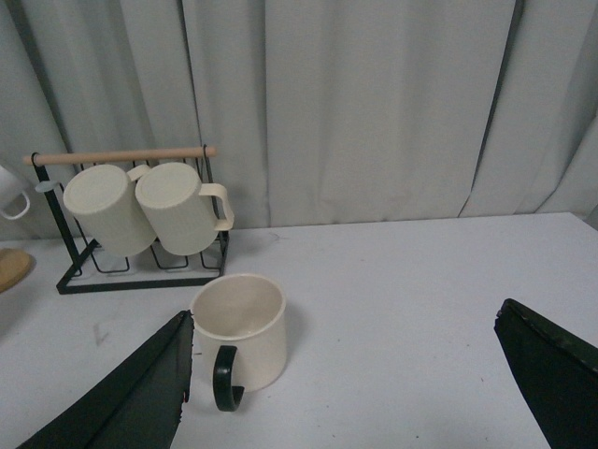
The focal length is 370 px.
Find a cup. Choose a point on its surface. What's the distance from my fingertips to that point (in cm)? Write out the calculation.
Where the fingertips would meet: pixel (329, 312), depth ~ 10.0 cm
Cup: pixel (237, 311), depth ~ 42.7 cm
Ahead = object depth - fingertip depth = 42.7 - 10.0 = 32.7 cm
Right of the fingertips ~ -7.9 cm
Down from the fingertips ~ 7.2 cm
Distance = sqrt(ahead**2 + right**2 + down**2) = sqrt(32.7**2 + (-7.9)**2 + 7.2**2) = 34.4 cm
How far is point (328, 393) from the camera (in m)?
0.37
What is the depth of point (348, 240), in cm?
61.5
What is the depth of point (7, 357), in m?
0.42
